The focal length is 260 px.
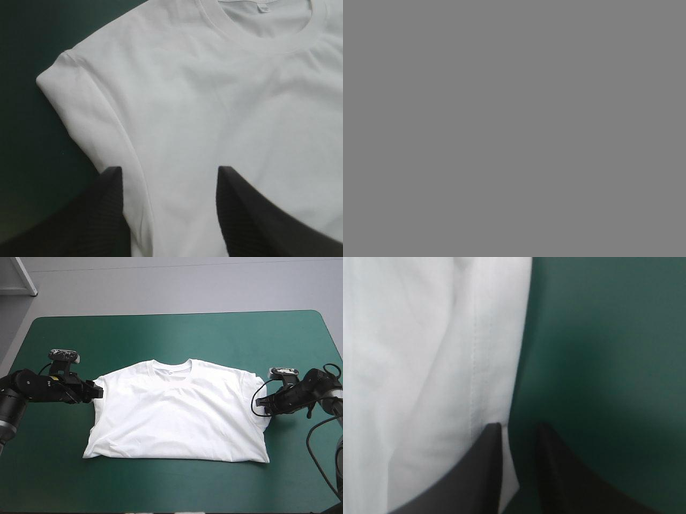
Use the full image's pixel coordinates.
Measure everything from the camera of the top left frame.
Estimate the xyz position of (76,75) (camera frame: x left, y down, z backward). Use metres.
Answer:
(0.090, -0.039, -0.258)

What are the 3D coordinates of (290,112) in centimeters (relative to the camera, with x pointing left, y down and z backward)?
(-13.7, -0.3, -30.1)

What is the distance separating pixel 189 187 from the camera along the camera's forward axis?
25.5cm

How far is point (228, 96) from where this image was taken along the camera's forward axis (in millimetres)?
290

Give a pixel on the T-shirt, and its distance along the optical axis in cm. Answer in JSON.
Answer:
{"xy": [214, 96], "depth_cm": 28.6}

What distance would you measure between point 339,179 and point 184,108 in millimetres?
186

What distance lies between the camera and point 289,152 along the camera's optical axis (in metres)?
0.289

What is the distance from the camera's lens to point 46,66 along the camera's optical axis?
0.884 ft

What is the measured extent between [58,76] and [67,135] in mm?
57

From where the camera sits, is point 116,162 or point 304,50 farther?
point 304,50

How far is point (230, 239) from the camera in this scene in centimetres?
9.9

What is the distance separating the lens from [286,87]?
308 mm

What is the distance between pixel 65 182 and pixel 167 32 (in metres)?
0.189

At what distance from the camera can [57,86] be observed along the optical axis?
0.830 feet

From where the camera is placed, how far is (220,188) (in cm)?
11.0
